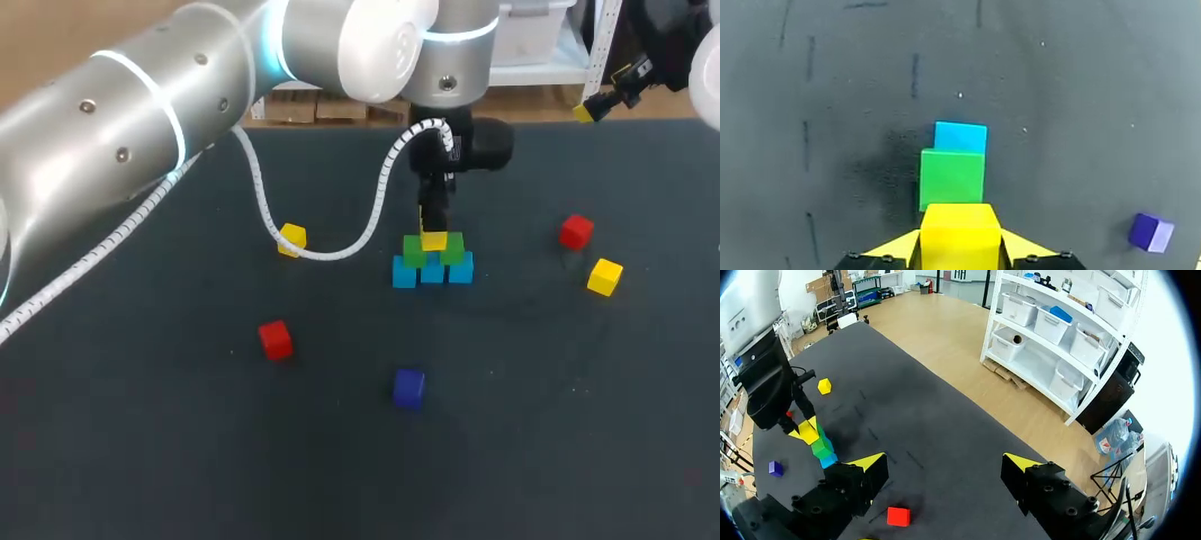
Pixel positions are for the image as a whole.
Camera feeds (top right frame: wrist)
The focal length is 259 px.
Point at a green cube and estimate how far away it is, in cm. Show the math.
Location: (952, 180)
Endpoints: (922, 179), (983, 181)
Apparent size = sqrt((983 - 922)^2 + (181 - 179)^2) = 61 px
Real size ≈ 2.9 cm
Distance = focal length * real size / apparent size = 259 * 2.9 / 61 = 12.3 cm
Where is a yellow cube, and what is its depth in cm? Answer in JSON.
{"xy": [959, 234], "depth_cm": 9.2}
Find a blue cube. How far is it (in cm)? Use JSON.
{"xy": [959, 136], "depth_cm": 15.1}
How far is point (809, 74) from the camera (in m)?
0.17
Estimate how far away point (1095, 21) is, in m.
0.19
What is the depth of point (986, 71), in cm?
18.1
